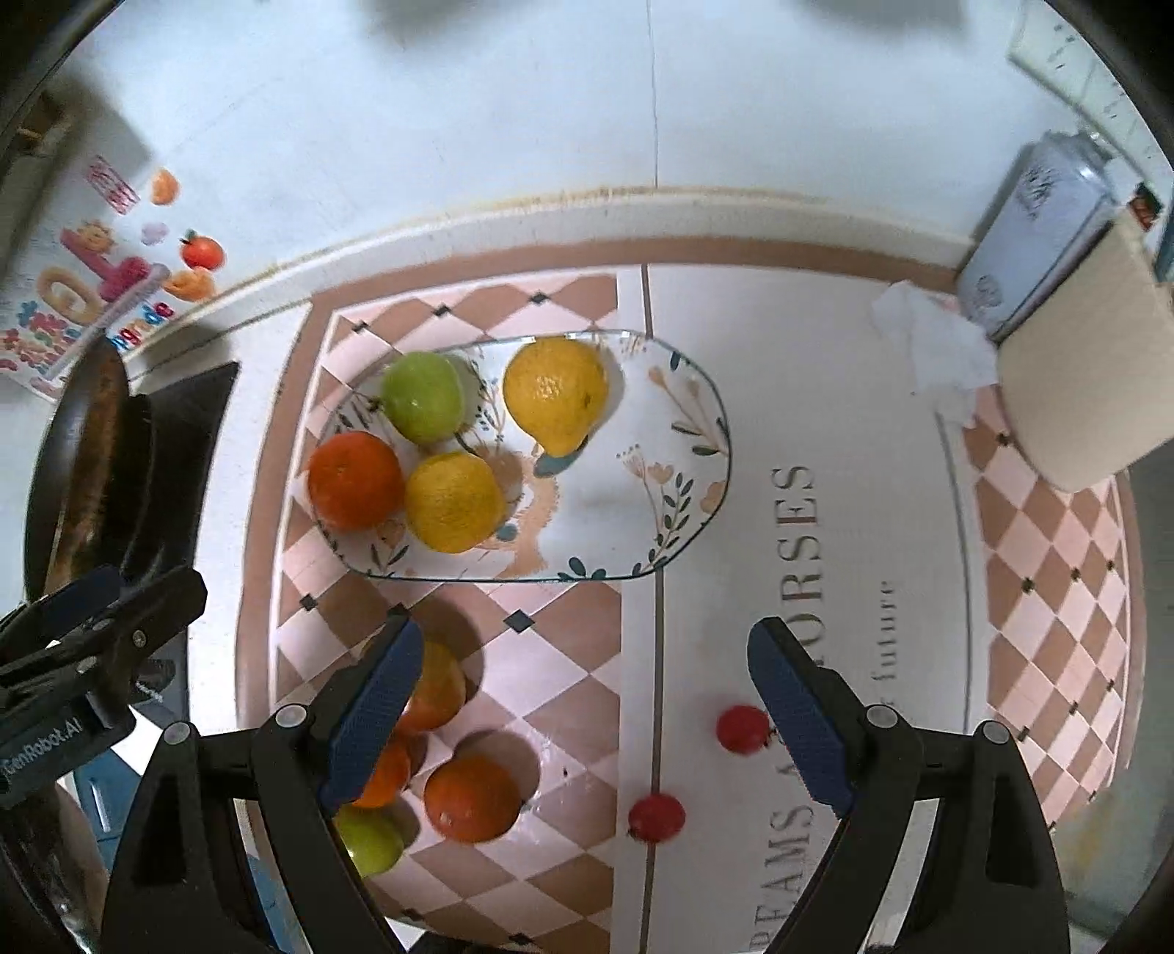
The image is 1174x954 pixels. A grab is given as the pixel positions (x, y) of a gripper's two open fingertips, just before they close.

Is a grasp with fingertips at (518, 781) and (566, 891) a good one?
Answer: No

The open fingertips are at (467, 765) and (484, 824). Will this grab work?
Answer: No

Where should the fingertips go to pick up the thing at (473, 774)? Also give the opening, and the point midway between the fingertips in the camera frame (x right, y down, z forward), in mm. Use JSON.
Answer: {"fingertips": [[431, 751], [527, 837]], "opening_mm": 75, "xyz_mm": [-60, 169, 213]}

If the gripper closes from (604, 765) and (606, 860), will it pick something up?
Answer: No

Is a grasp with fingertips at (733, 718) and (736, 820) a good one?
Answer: No

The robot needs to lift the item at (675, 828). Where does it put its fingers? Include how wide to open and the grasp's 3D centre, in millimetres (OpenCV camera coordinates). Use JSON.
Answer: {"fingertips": [[611, 816], [702, 807]], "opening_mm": 54, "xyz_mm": [42, 183, 216]}

